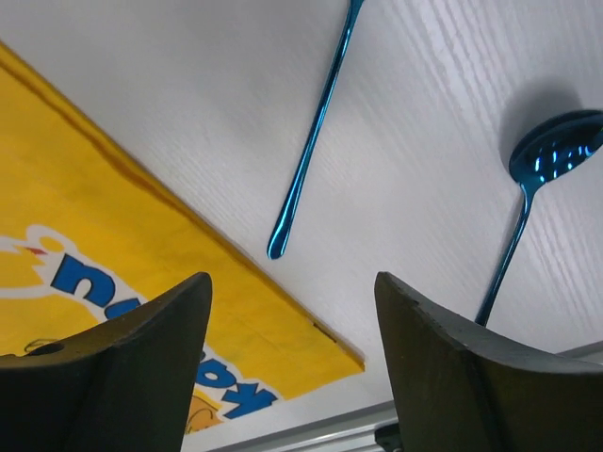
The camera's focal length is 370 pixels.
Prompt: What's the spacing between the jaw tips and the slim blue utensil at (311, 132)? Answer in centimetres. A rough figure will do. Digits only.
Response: 8

